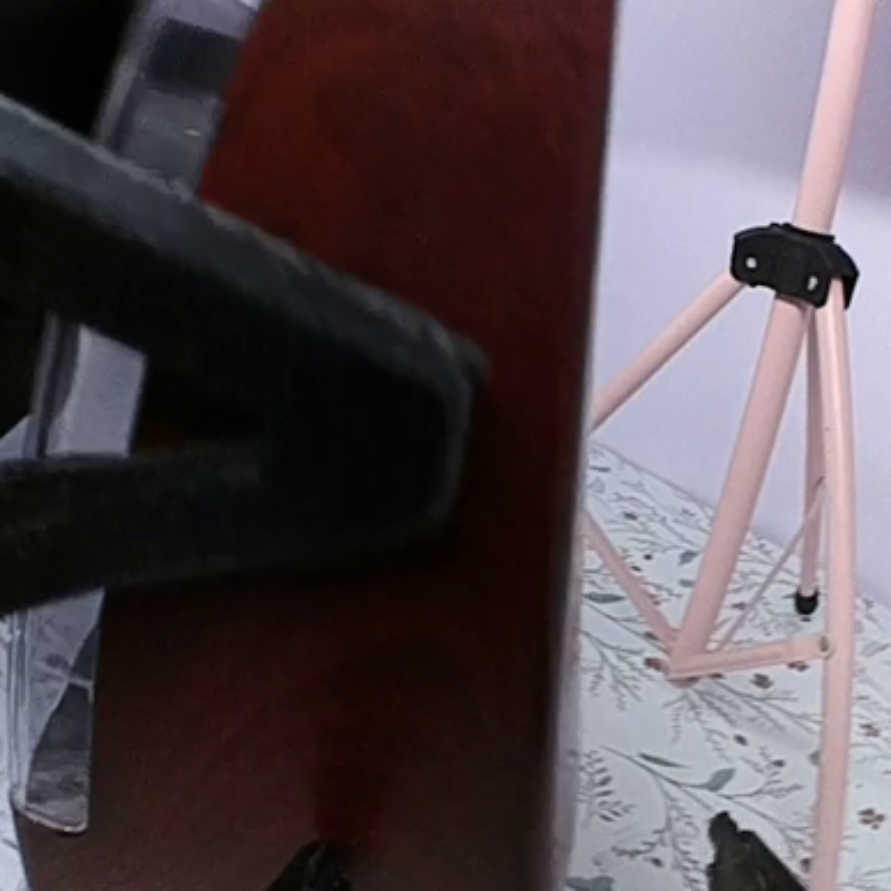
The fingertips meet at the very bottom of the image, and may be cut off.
the pink leg at 829,321 alignment move from the gripper's centerline: right 13.1 centimeters, up 1.3 centimeters
the pink leg at 829,321 range from camera: 31.1 centimeters
